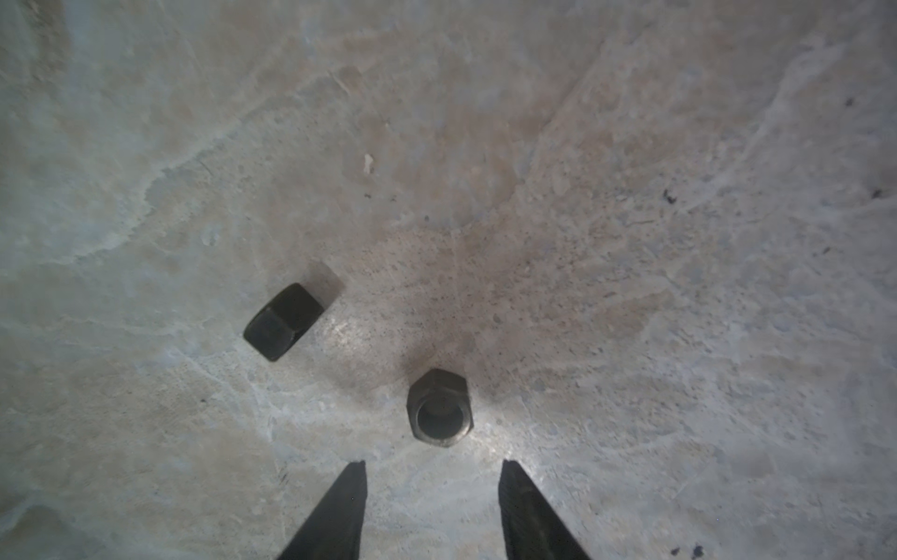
To aim the arm at the black nut near (440,415), jog it 0.3 cm to the right and 1.0 cm up.
Depth-wise, along the approach, the black nut near (440,415) lies in front of the fingers by 1.3 cm.
